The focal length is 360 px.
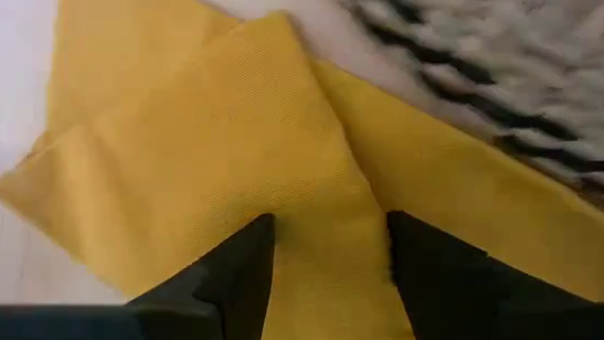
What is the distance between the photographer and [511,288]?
0.061 meters

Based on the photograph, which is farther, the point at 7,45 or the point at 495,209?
the point at 7,45

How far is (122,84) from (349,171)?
0.085 meters

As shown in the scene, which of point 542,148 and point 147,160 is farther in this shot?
point 147,160

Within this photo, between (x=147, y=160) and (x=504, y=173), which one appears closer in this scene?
(x=504, y=173)

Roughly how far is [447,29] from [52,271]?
21.4 centimetres

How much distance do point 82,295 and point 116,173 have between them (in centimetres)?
9.7

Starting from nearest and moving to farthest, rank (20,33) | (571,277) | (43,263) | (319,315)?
(571,277)
(319,315)
(20,33)
(43,263)

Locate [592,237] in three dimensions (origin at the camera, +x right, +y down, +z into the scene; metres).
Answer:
(0.074, 0.017, 0.090)

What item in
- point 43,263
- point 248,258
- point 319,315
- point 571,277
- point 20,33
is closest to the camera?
point 248,258

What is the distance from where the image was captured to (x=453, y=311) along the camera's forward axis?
70 millimetres

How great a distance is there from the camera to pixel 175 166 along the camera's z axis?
0.395 ft

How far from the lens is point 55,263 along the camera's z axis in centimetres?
18.4

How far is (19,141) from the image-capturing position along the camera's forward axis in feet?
0.531

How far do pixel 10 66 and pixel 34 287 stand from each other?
0.404 ft

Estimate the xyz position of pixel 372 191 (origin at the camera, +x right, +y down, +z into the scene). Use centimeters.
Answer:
(2.1, 0.6, 10.5)

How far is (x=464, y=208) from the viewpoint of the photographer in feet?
0.323

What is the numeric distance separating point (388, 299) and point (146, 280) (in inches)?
3.45

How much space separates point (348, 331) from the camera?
11.4 centimetres

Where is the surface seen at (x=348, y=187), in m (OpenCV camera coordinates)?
(0.013, 0.005, 0.103)

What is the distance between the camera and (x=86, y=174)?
133 millimetres

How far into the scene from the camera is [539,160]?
89mm

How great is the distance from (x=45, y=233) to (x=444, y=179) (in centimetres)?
15.0
